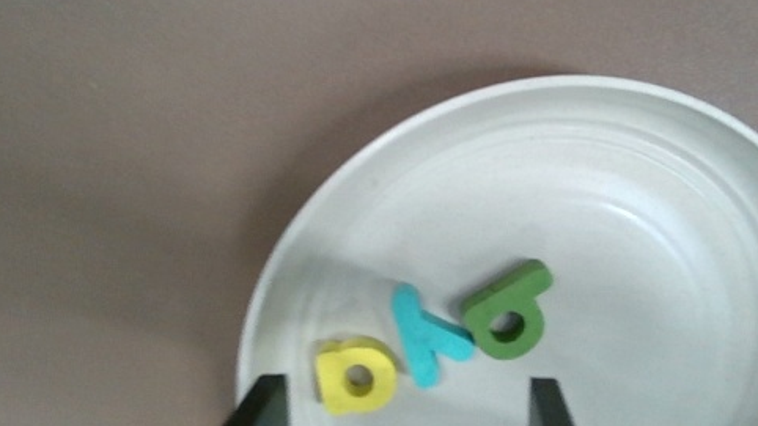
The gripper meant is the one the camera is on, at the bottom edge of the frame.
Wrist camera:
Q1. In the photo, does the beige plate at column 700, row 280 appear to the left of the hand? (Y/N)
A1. N

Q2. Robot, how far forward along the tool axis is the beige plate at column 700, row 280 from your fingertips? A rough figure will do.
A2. 2in

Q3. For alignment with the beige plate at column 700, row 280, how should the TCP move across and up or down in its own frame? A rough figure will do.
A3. 4in right, then 1in up

